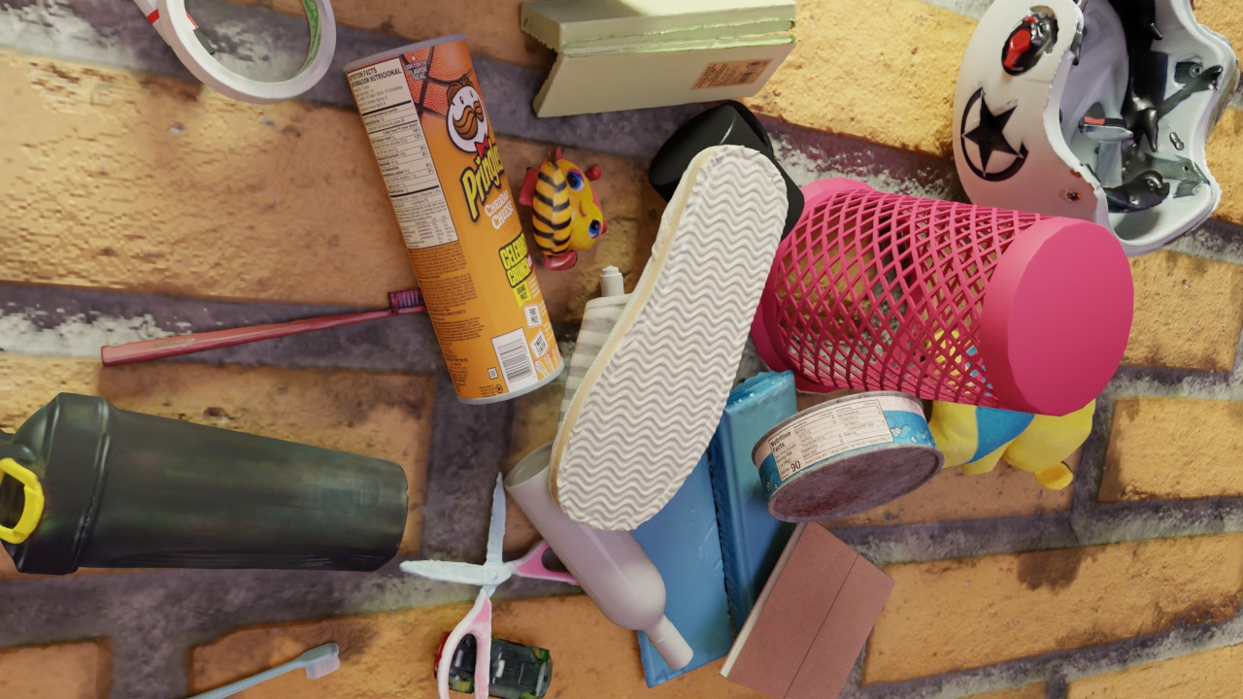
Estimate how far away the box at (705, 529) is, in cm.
71.3
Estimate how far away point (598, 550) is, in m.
0.624
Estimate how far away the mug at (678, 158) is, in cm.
65.6
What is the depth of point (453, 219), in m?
0.522
